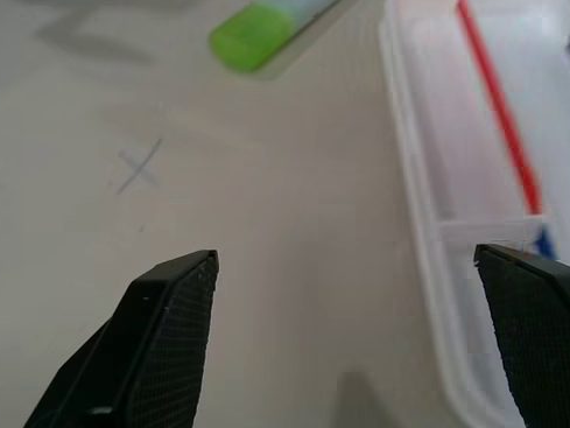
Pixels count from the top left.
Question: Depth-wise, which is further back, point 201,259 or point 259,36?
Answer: point 259,36

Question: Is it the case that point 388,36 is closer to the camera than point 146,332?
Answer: no

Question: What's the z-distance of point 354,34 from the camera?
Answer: ~22.0 centimetres

